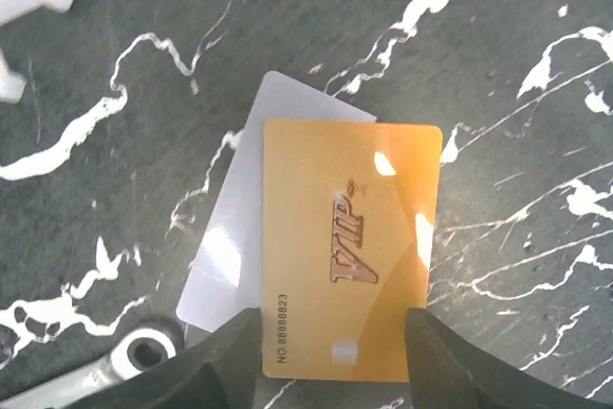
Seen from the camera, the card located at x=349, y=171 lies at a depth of 13.0 cm.
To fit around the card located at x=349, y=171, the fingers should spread 5.0 cm.
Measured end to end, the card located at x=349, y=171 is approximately 7.8 cm.
